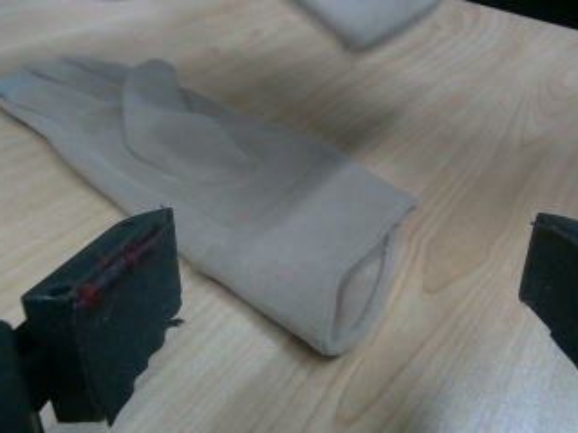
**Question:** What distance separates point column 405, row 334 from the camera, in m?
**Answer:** Roughly 0.132 m.

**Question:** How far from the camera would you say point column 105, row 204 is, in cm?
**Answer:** Point column 105, row 204 sits about 17.7 cm away.

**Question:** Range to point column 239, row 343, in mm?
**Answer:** It's roughly 130 mm from the lens.

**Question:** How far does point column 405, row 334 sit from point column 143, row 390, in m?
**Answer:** Close to 0.085 m.

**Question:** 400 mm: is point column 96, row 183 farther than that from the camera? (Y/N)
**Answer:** N

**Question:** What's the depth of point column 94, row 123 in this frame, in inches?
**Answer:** I'd estimate 8.6 in.

